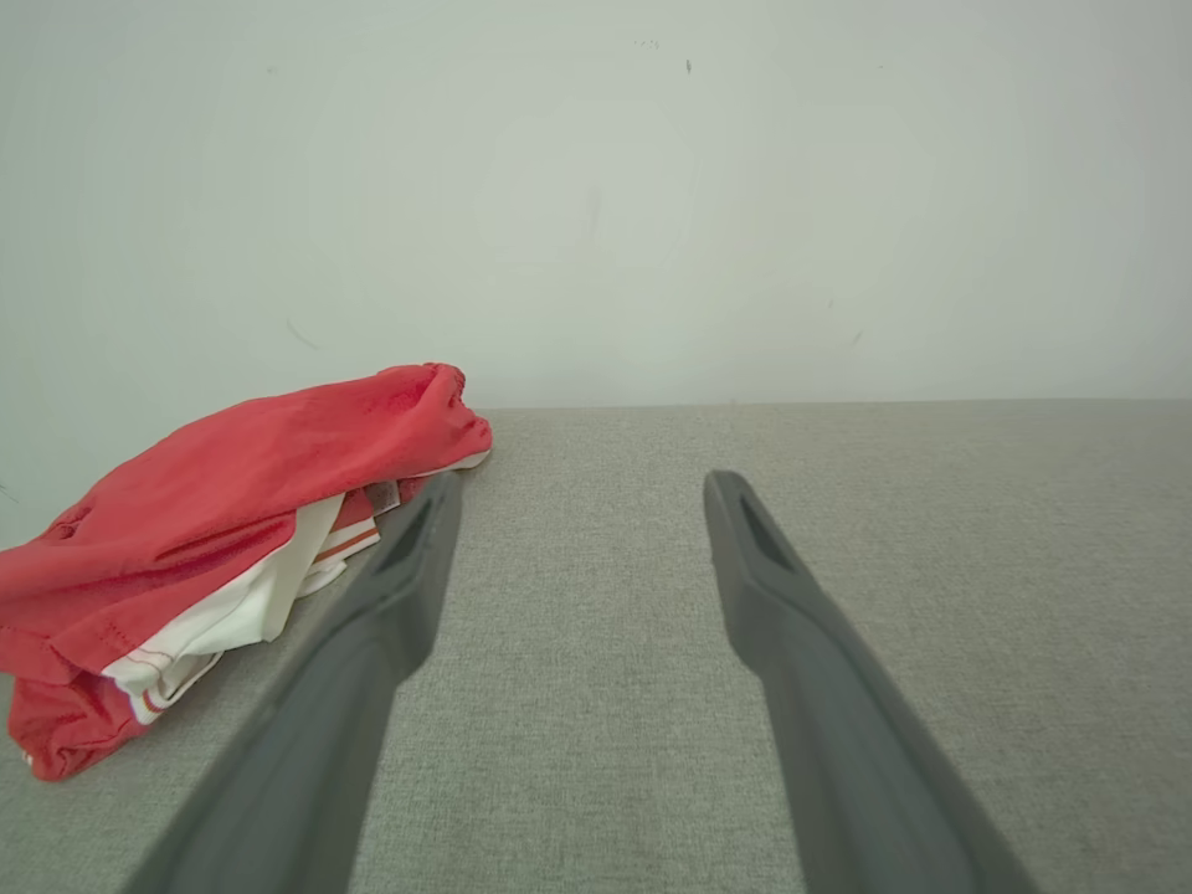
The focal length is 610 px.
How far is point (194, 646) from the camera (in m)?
0.24
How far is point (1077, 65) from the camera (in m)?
0.49
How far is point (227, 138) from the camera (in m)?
0.55
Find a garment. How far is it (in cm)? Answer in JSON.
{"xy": [163, 575], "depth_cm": 24.5}
